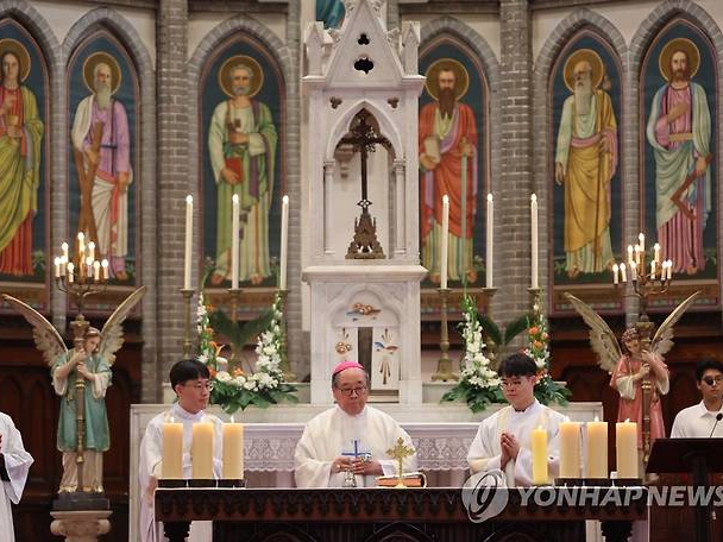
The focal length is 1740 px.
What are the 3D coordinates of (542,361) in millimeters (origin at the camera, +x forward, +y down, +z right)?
(12278, 642, 1279)

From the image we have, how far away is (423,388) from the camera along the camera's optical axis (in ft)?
40.3

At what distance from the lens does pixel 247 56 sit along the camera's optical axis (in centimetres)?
1964

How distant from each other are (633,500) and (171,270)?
12.1 meters

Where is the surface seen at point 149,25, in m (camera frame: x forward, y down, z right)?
(19.37, -2.73, -2.36)

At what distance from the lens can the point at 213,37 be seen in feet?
64.0

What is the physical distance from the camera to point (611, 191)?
62.3 feet

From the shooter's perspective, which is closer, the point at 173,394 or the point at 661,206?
the point at 173,394

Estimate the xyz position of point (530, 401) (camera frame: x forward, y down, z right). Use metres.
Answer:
(9.07, 0.68, 0.88)

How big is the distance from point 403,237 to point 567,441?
4716 mm

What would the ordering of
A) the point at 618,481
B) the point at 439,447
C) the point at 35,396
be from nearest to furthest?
the point at 618,481 < the point at 439,447 < the point at 35,396

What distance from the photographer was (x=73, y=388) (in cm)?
1472

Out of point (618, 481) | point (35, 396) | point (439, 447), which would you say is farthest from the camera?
point (35, 396)

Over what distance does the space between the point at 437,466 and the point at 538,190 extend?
8.07 metres

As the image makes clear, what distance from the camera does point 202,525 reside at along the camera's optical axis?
32.4 ft

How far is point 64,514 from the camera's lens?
1456 cm

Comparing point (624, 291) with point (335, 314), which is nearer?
point (335, 314)

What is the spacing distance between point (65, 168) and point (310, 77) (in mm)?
7033

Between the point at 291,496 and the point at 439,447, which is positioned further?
the point at 439,447

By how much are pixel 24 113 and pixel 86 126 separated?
28.3 inches

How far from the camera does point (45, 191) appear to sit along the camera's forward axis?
18.5 m

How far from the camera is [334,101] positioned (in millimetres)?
12296

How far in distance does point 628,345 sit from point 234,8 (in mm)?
7973
